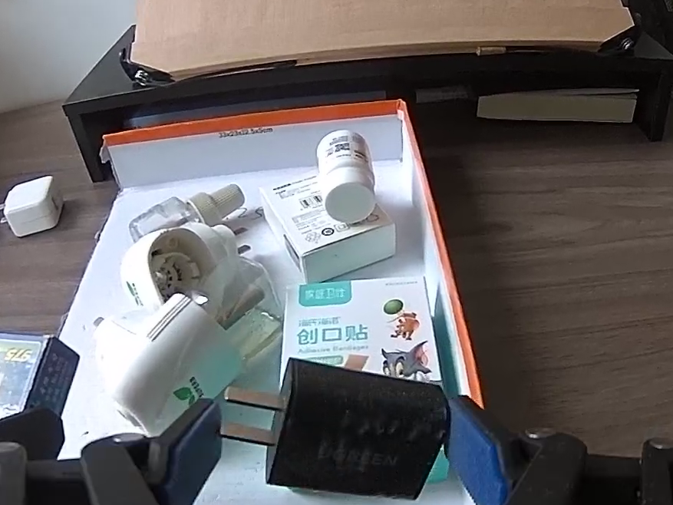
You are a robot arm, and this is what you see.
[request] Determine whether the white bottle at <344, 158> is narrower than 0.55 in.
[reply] Nope.
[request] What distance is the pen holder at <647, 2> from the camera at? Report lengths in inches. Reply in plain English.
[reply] From where the picture was taken, the pen holder at <647, 2> is about 18.5 in away.
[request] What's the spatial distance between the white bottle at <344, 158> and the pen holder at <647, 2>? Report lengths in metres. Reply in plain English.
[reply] The 3D distance between the white bottle at <344, 158> and the pen holder at <647, 2> comes to 0.408 m.
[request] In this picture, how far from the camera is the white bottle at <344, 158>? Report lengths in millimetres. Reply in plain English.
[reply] From the viewpoint of this photo, the white bottle at <344, 158> is 318 mm away.
